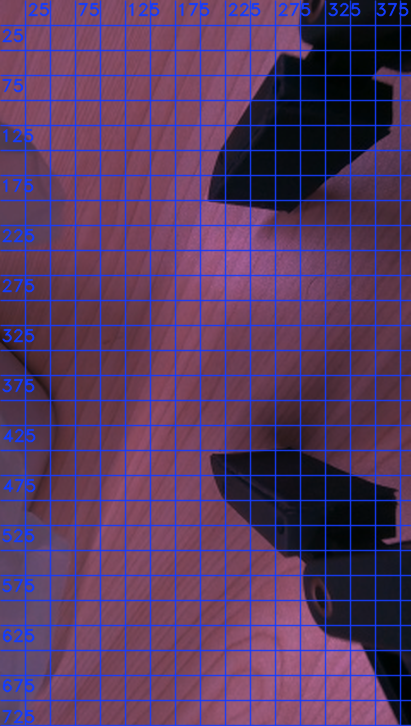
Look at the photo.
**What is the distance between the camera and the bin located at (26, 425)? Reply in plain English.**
From the lens, the bin located at (26, 425) is about 13.9 cm away.

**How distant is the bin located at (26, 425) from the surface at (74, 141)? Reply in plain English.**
The surface at (74, 141) and the bin located at (26, 425) sit about 11.3 cm from each other.

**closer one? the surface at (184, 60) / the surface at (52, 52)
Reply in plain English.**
Of the two, the surface at (184, 60) and the surface at (52, 52), the one nearest the camera is the surface at (184, 60).

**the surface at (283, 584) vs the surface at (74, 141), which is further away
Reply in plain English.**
Between the surface at (283, 584) and the surface at (74, 141), the one lying at greater depth is the surface at (74, 141).

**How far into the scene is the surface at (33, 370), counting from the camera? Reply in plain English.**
The distance from the camera to the surface at (33, 370) is 16.1 cm.

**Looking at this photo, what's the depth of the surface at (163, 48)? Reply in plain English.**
The camera sees the surface at (163, 48) at a depth of 12.6 cm.

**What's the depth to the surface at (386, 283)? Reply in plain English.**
The distance between the lens and the surface at (386, 283) is 9.1 cm.

